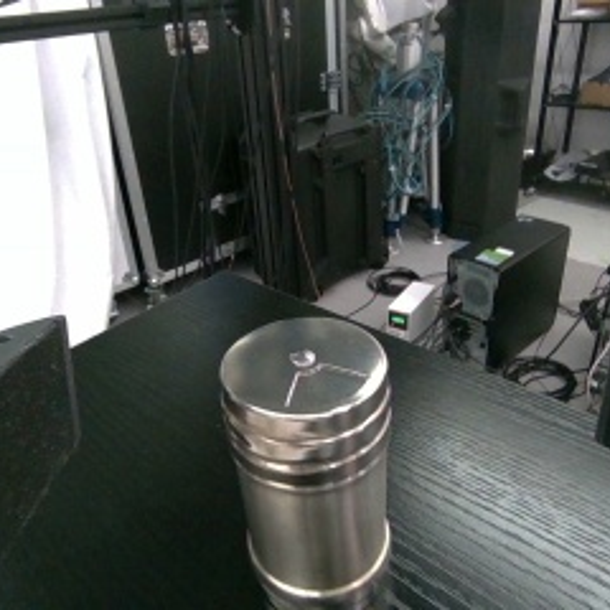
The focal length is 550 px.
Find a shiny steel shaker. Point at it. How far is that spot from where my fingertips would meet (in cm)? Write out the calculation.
Where the fingertips would meet: at (328, 335), depth: about 11.2 cm
Shiny steel shaker: at (306, 385), depth: about 12.8 cm
Ahead = object depth - fingertip depth = 12.8 - 11.2 = 1.6 cm
Right of the fingertips: about -0.4 cm
Down from the fingertips: about 1.2 cm
Straight-line distance = sqrt(ahead^2 + right^2 + down^2) = sqrt(1.6^2 + (-0.4)^2 + 1.2^2) = 2.0 cm
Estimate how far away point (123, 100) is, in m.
1.746
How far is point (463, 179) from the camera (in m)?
2.274
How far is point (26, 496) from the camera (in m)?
0.078
